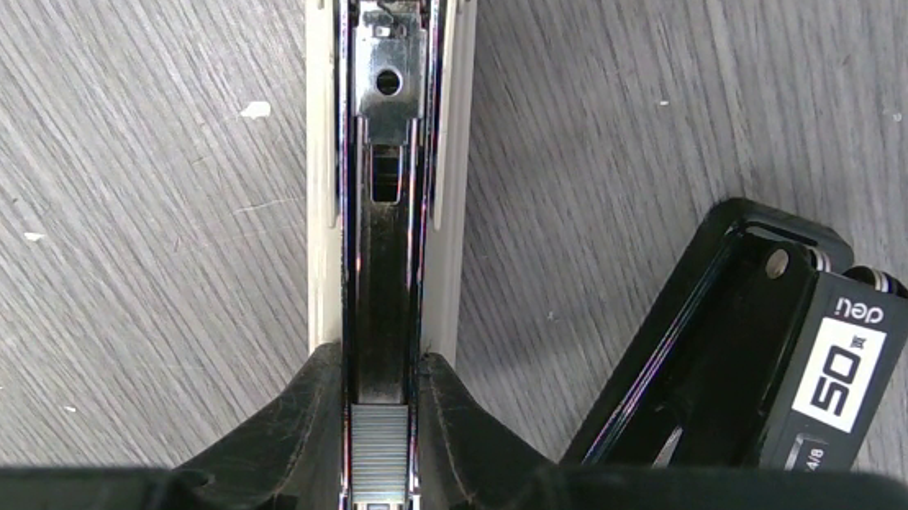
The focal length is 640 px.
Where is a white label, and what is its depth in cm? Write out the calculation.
Pixel: (846, 350)
Edge pixels: (821, 420), (854, 327)
Apparent size = √((854 − 821)² + (420 − 327)²) = 99 px
True size ≈ 1.8 cm
Depth = focal length × true size / apparent size = 640 × 1.8 / 99 = 11.6 cm
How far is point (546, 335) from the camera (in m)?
0.157
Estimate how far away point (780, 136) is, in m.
0.134
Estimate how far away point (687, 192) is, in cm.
14.0
